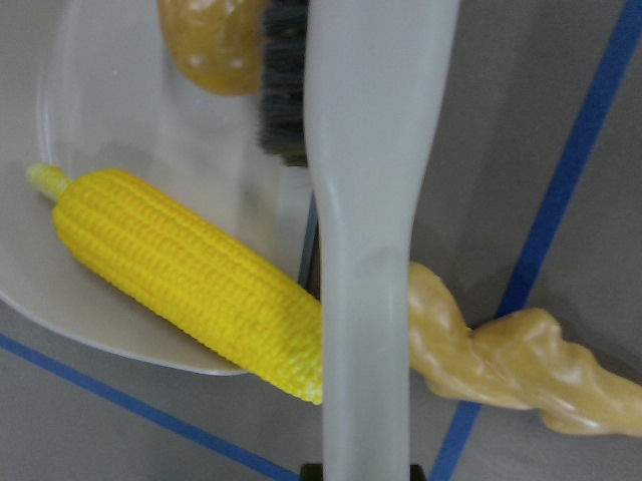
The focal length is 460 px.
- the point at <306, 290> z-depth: 234 mm
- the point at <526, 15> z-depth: 189 mm
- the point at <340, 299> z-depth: 107 mm
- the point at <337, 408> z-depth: 109 mm
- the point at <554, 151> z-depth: 194 mm
